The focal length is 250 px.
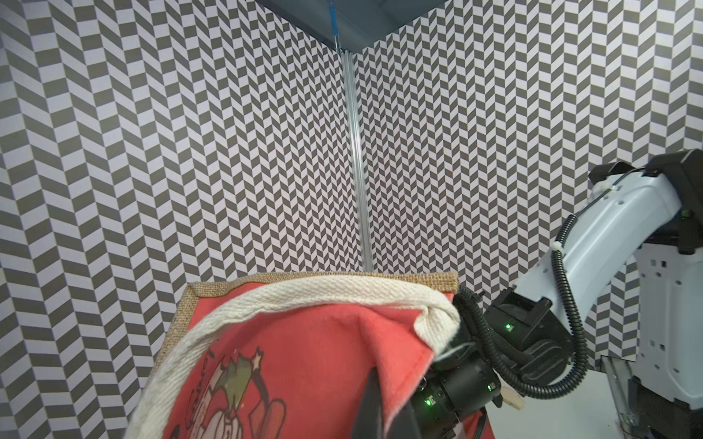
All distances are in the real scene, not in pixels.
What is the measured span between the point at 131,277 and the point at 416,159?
0.762 meters

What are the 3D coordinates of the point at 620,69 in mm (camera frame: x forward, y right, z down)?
(540, 548, -345)

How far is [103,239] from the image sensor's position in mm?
411

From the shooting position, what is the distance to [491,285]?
30.00 inches

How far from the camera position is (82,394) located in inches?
15.29

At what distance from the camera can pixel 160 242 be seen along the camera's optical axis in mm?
473

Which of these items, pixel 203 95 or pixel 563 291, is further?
pixel 203 95

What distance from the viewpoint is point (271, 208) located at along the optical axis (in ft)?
2.204

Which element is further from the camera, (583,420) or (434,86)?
(434,86)

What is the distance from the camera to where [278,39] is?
0.681 meters

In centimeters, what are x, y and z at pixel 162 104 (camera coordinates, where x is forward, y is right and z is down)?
(47.5, -40.5, -23.8)

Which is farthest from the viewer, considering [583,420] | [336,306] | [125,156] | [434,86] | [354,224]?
[354,224]

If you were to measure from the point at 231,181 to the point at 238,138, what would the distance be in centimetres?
10.3

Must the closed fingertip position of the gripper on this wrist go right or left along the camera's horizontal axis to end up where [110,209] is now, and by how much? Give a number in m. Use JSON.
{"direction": "left", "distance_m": 0.445}

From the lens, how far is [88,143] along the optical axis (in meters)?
0.398

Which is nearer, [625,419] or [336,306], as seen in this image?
[336,306]

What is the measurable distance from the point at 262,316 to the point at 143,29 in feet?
2.072

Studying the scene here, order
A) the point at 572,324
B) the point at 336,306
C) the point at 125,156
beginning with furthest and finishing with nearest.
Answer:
the point at 125,156, the point at 572,324, the point at 336,306

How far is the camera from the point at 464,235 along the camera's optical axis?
0.777 meters

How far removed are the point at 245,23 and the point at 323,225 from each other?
0.537 metres

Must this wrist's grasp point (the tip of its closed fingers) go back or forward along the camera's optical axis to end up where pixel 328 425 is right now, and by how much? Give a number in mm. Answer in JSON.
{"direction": "back", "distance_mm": 34}

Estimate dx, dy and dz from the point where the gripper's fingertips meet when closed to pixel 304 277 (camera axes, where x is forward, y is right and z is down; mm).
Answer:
(19, -31, -31)

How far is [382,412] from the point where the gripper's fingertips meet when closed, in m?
0.031

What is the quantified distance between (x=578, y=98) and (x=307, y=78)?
73.3 centimetres

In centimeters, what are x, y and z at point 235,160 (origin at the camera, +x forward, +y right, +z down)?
(59.2, -32.6, -16.9)

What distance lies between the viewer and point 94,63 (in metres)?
0.403

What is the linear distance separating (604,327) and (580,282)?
0.551 metres
